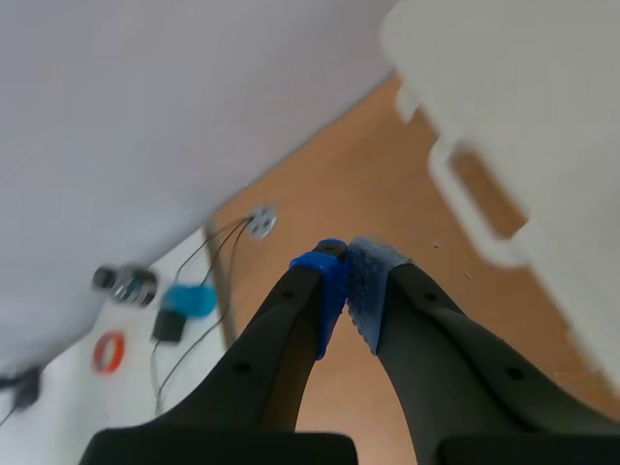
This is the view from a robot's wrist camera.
Operator: Find the distance between point <201, 353> and the camera. Give it in cm.
Robot: 71.2
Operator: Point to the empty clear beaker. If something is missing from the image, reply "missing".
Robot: missing
Operator: What's nearer the camera in this picture, the orange tape roll or point <251, 261>? If something is missing from the image, reply "missing".
Robot: point <251, 261>
